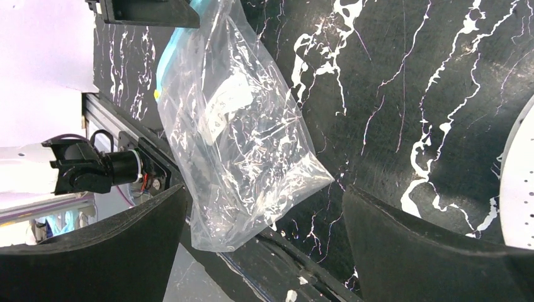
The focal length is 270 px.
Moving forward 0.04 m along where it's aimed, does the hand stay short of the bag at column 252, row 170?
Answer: yes
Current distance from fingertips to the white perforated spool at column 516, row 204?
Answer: ~0.168 m
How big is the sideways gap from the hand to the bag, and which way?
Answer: 0.014 m left
